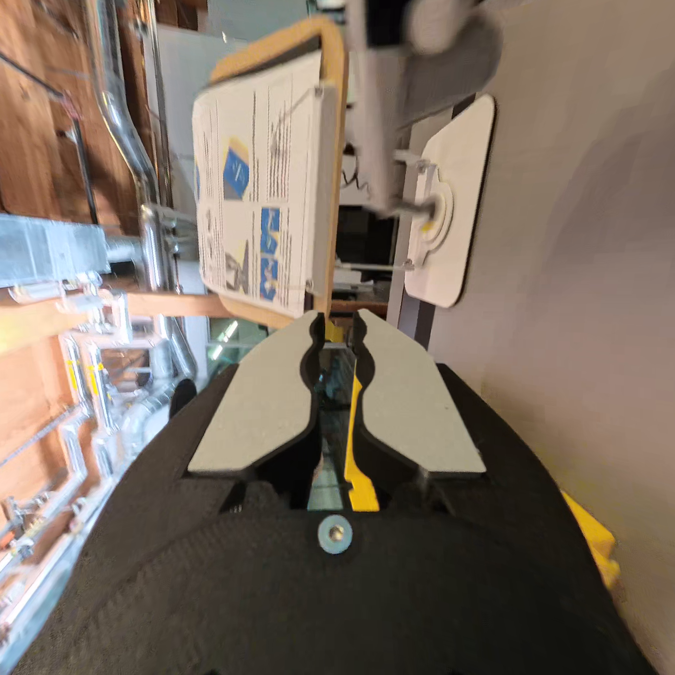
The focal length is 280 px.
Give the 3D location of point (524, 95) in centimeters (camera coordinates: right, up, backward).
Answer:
(16.5, 21.4, -25.1)

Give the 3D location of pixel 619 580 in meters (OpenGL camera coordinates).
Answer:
(0.173, -0.149, -0.174)

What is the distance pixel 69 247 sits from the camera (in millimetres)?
1702

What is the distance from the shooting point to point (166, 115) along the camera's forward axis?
359.9cm

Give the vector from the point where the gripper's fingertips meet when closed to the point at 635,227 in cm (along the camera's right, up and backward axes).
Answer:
(17.7, 5.5, -2.6)

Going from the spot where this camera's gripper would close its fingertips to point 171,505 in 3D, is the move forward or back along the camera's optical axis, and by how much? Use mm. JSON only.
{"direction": "back", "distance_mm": 86}

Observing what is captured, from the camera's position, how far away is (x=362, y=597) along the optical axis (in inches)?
1.66

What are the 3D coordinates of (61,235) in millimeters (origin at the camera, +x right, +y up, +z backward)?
(-1595, 588, -1636)

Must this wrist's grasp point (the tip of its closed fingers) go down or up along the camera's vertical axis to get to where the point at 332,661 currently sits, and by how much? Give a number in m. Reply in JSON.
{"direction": "down", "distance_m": 0.053}

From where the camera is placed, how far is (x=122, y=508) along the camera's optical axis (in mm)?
56

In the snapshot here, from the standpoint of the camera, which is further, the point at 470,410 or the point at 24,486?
the point at 24,486

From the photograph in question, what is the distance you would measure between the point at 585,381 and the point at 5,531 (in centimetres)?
368.8

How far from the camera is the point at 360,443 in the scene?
7.3 centimetres

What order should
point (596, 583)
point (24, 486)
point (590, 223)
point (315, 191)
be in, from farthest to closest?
point (24, 486), point (315, 191), point (590, 223), point (596, 583)

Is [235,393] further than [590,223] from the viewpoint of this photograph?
No

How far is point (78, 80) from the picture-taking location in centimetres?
286.3

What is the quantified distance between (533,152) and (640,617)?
1.073 feet

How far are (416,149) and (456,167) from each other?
15.9 centimetres

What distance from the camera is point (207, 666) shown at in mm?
36

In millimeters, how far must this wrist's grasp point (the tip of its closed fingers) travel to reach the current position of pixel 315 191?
214

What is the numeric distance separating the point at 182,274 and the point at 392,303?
12.533ft

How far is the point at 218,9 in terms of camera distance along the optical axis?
4900 millimetres

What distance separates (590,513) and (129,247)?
311.0cm

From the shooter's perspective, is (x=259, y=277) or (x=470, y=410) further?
(x=259, y=277)

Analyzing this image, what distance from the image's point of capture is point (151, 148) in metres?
3.209

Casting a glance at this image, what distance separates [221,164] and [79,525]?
9.971 feet

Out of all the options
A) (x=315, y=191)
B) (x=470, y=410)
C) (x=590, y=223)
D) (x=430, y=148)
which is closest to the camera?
(x=470, y=410)
